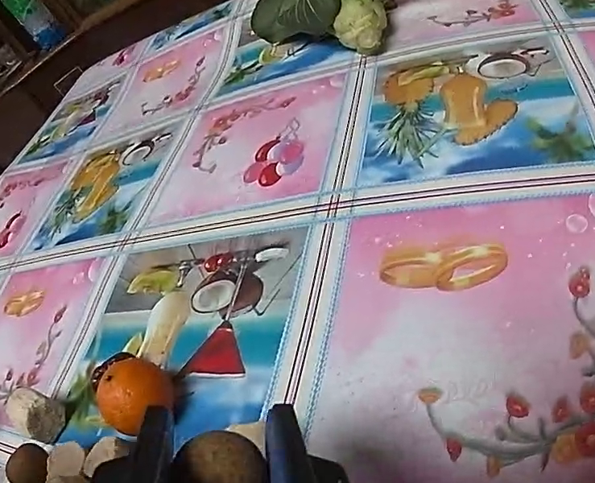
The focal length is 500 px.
**Question:** Can you tell if point x=502, y=30 is more than 5 in away from the camera? True or false?
**Answer:** true

**Question:** I need to know which of point x=503, y=323 and point x=283, y=310 is farther from the camera.
**Answer:** point x=283, y=310

**Question:** Looking at this photo, is point x=464, y=73 or point x=83, y=112 farther from where the picture was taken?
**Answer:** point x=83, y=112

**Question:** Give me the range from the camera to point x=435, y=350. Use inches.
**Answer:** 6.9 in

**Question:** the camera and point x=219, y=445 more than 2 in apart? True or false?
**Answer:** true

